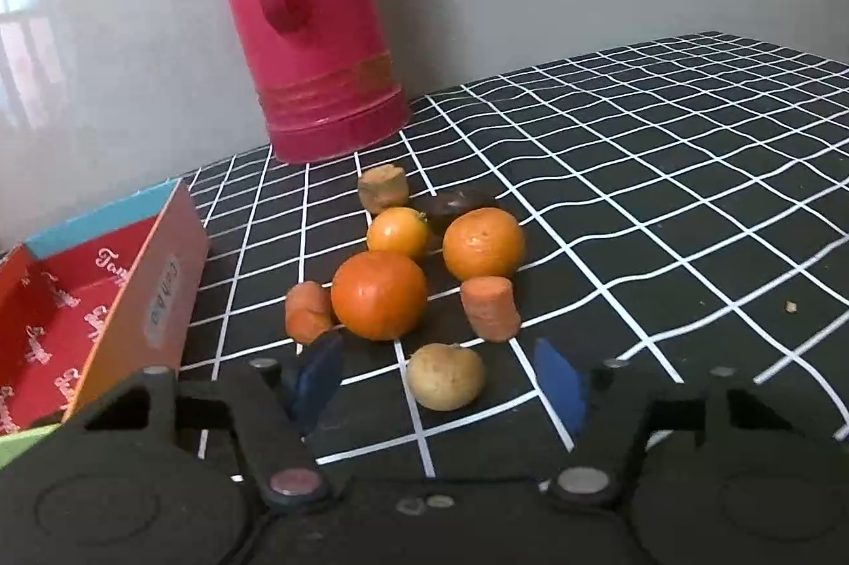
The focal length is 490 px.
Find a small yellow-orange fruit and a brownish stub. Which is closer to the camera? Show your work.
Small yellow-orange fruit: pixel (397, 233), depth ≈ 24.2 cm
Brownish stub: pixel (383, 187), depth ≈ 31.1 cm
Compare the depths: 24.2 < 31.1
Closer to the camera: small yellow-orange fruit
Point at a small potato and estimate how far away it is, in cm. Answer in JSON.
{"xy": [446, 375], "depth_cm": 16.1}
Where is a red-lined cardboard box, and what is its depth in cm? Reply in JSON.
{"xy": [146, 280], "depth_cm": 20.7}
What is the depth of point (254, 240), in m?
0.329
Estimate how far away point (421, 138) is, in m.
0.430
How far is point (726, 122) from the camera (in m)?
0.332
